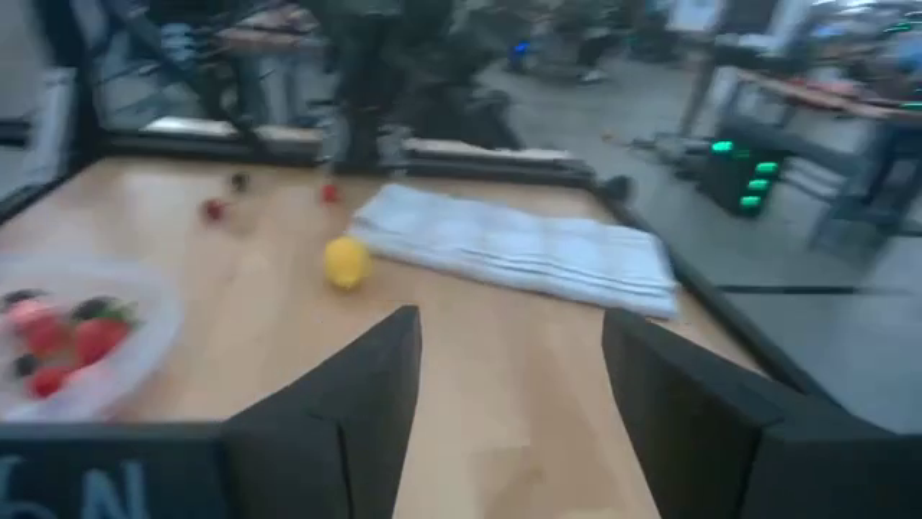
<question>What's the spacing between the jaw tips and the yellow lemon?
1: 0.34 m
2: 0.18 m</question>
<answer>1</answer>
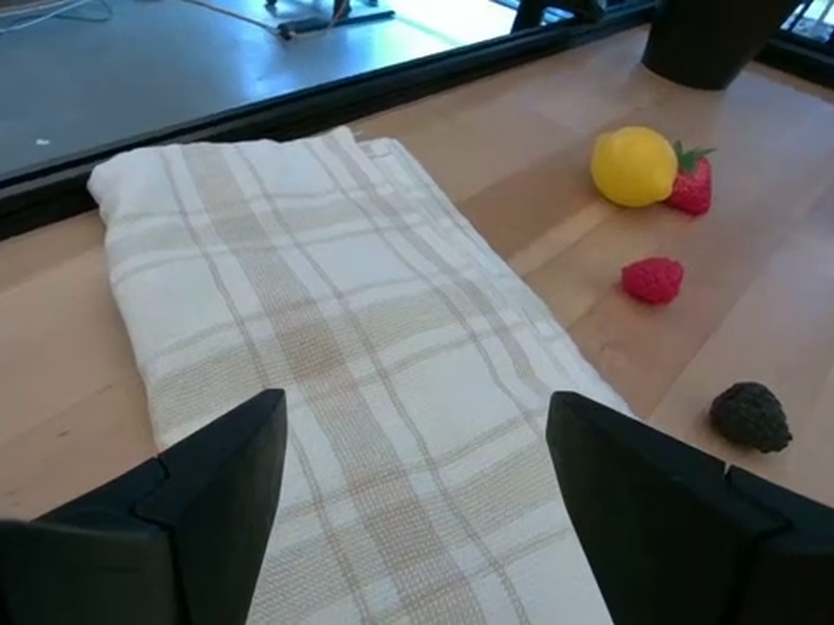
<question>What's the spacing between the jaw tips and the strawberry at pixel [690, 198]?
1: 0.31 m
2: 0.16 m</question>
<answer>1</answer>
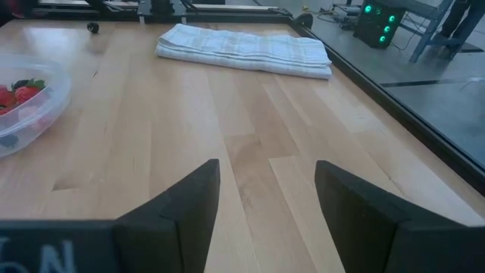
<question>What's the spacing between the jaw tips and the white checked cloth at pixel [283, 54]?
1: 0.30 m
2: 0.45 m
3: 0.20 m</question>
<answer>2</answer>
